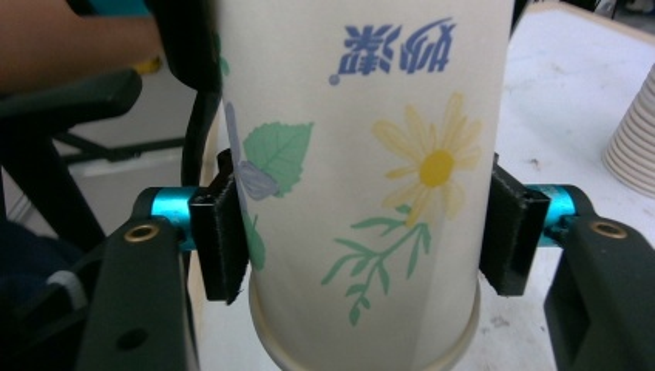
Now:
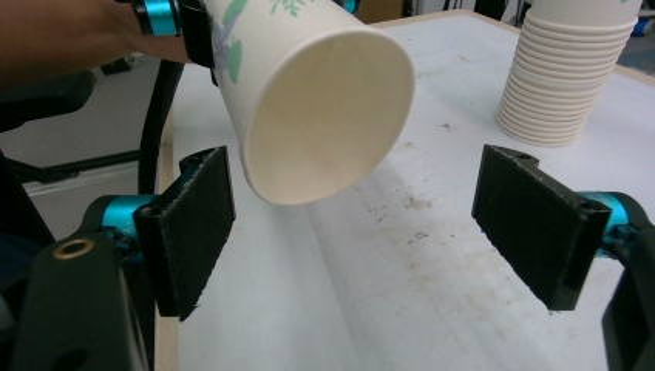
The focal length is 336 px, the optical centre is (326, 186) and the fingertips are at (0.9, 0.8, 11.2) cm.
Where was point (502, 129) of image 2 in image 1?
[613, 172]
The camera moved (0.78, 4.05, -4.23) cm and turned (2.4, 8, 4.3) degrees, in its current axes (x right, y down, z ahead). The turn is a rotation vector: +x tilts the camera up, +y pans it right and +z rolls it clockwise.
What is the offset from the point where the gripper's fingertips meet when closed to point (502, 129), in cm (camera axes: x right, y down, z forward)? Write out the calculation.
Match in image 1: (613, 172)
Lens distortion: small
Without the rotation = (613, 172) rotated by (-2.4, -8, -4.3) degrees = (539, 169)
Shift in y = 169 - 129 = 40 px
Pixels from centre = 169 - 186 = -17 px
Depth = (focal length * move down - pixels from centre * move ahead) / shift = (336 * 4.05 - (-17) * (-4.23)) / 40 = (1360.8 - 71.91) / 40 = 1288.89 / 40 = 32.2 cm
Right of the camera = (x - centre x) * depth / focal length = (502 - 326) * 32.2 / 336 = 16.9 cm
Down from the camera = (y - centre y) * depth / focal length = (129 - 186) * 32.2 / 336 = -5.5 cm
From the fingertips = (right, down, depth) - fingertips = (16.9, -5.5, 32.2) - (0.9, 0.8, 11.2) = (16.0, -6.3, 21.0) cm
Between the fingers? no
